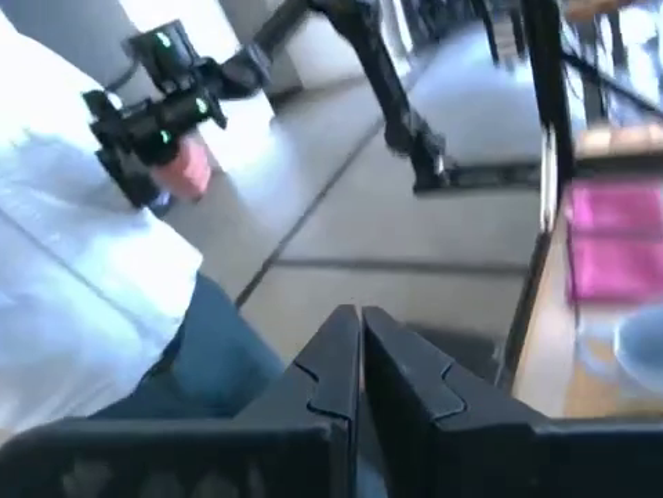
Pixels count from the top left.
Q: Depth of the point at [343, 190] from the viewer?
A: 2775 millimetres
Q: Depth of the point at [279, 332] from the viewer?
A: 2037 millimetres
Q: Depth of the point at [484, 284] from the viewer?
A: 1753 millimetres
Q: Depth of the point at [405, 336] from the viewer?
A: 87 millimetres
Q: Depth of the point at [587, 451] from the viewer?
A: 35 millimetres
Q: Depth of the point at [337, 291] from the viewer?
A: 2086 millimetres
